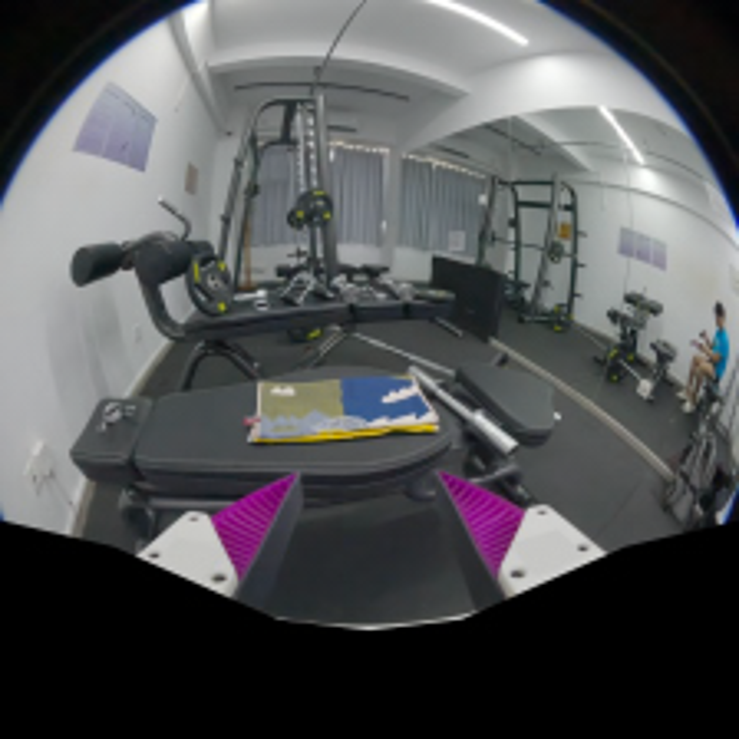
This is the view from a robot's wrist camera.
the surface at <239, 324>–the bench at <166, 440> distance: 0.61 m
distance camera to the bench at <166, 440>: 0.45 m
the surface at <179, 315> distance from viewpoint: 2.42 m
distance from camera to the surface at <239, 324>: 0.98 m
the surface at <357, 249> observed depth: 4.91 m
far object the surface at <598, 463> vs the surface at <496, 447>: the surface at <598, 463>
